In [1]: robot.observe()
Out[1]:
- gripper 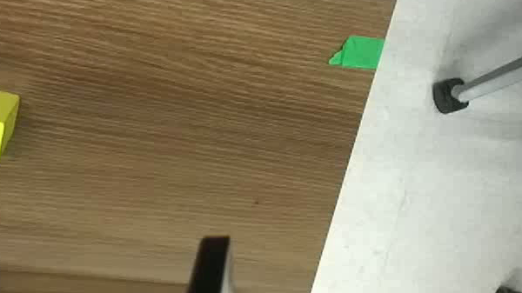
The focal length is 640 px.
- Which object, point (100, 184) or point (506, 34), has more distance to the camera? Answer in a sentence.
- Point (506, 34) sits farther back.
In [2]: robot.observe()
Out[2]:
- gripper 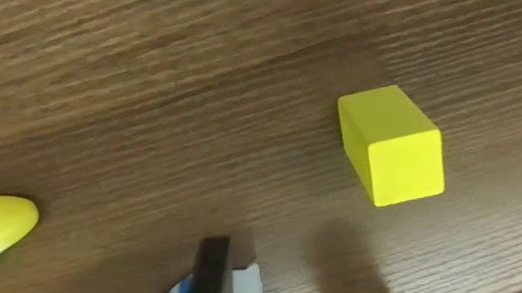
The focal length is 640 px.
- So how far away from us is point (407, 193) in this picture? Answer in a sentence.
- It's about 0.247 m away.
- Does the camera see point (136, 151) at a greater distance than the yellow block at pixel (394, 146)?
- yep
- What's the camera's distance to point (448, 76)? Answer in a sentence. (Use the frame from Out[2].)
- The depth is 0.299 m.
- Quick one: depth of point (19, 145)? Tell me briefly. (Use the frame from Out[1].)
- About 0.475 m.
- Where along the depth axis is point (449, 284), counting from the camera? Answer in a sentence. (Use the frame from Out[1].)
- It's about 1.448 m away.
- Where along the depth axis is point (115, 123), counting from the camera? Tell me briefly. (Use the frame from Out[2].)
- 0.296 m or so.
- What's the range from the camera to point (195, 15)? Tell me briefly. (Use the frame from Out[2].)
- Looks like 0.280 m.
